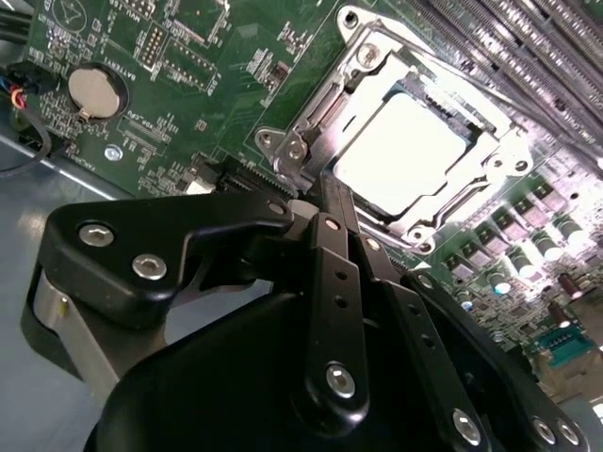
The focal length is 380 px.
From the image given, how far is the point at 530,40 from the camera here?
12.9 centimetres

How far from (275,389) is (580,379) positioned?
0.706 feet

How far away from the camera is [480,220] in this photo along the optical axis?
0.175 meters

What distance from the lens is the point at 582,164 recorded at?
156mm

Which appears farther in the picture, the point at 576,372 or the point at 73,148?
the point at 576,372

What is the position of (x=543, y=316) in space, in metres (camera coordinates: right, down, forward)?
(0.137, 0.052, 0.209)

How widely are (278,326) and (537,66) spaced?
5.22 inches

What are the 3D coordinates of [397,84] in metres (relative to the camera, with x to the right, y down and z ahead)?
(0.036, -0.052, 0.138)

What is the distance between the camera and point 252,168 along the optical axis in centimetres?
16.7

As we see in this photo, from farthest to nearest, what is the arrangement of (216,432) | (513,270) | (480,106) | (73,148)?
(513,270), (73,148), (480,106), (216,432)

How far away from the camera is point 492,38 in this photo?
0.426ft

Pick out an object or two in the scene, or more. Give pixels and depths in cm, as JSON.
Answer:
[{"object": "coin battery", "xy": [95, 89], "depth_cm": 14.6}, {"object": "cpu", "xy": [404, 155], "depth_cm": 15.1}]

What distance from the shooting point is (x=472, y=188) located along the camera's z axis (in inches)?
6.35

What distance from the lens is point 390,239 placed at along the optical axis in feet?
0.590

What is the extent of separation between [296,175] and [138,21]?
0.084 m

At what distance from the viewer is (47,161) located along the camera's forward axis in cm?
16.4

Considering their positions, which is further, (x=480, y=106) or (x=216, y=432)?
(x=480, y=106)
